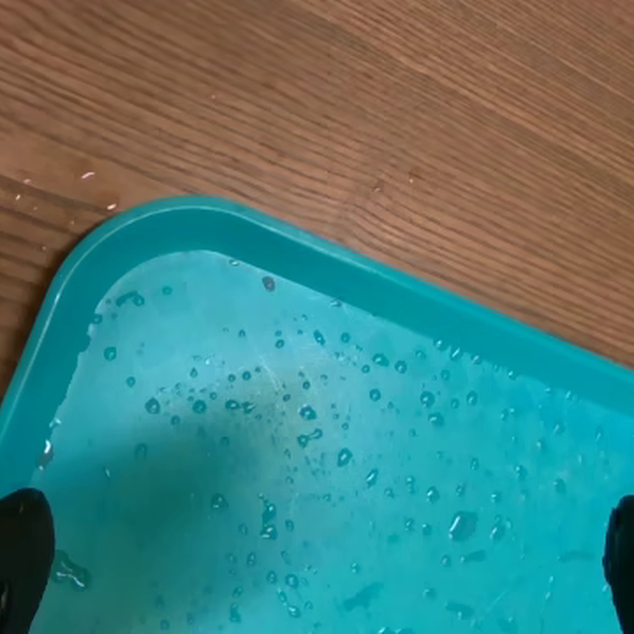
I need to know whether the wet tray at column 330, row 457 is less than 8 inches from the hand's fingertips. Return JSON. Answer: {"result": true}
